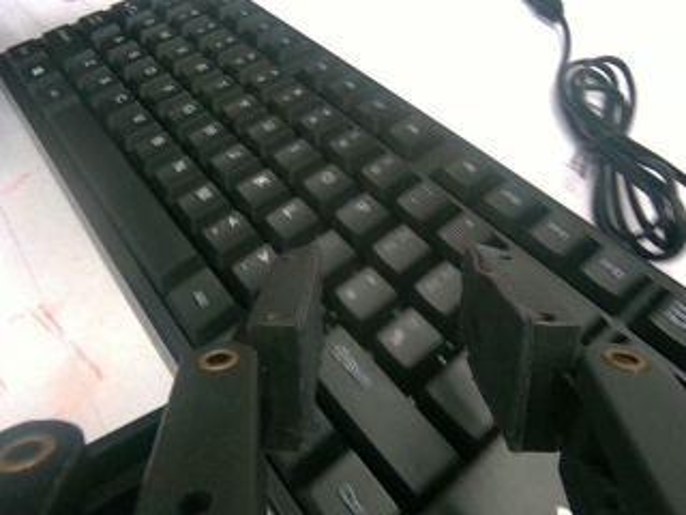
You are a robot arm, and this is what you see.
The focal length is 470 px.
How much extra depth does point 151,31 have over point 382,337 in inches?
4.1 inches
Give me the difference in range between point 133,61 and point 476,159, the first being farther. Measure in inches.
2.1 inches
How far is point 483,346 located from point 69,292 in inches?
5.9 inches
